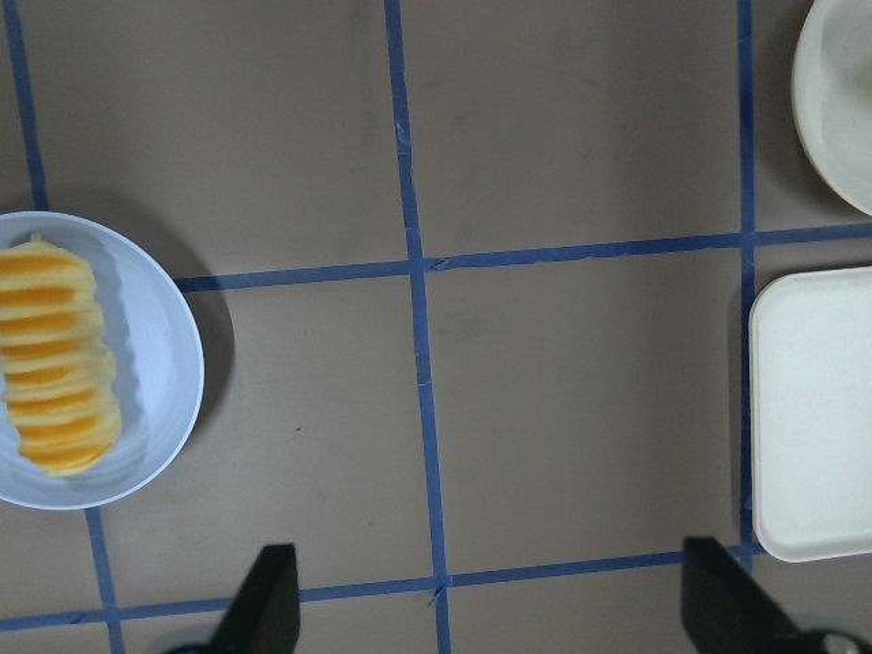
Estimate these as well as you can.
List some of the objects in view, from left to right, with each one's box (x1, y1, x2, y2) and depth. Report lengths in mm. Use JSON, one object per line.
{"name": "white round plate", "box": [0, 211, 204, 510], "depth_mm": 438}
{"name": "yellow bread", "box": [0, 236, 121, 477], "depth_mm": 394}
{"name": "white rectangular tray", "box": [749, 267, 872, 561], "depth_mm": 466}
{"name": "white round plate", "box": [792, 0, 872, 214], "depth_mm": 436}

